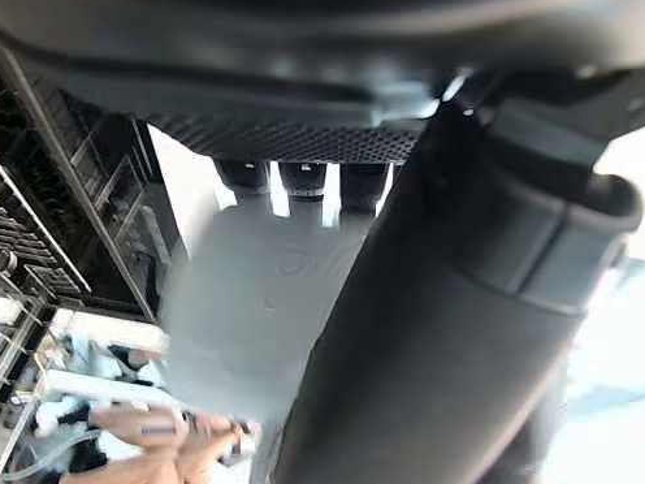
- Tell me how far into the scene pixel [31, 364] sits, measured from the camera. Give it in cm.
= 59.1
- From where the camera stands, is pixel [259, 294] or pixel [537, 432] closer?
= pixel [537, 432]
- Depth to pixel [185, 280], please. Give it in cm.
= 13.3
